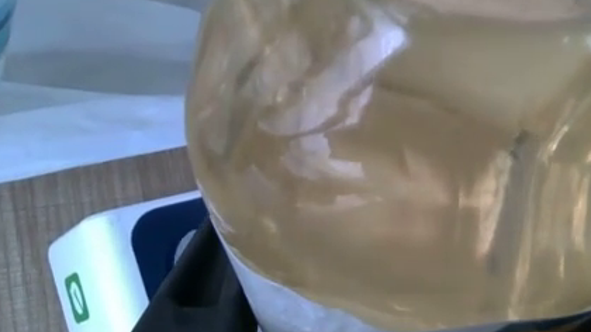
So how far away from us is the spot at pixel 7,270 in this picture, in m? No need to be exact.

~0.19 metres

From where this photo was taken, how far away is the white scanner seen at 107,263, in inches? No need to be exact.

~7 inches

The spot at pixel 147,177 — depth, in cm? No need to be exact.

~24 centimetres

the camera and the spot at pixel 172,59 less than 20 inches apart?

yes

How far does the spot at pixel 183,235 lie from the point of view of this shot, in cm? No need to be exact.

~18 centimetres

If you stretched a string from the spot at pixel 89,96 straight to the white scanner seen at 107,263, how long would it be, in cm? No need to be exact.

~9 centimetres

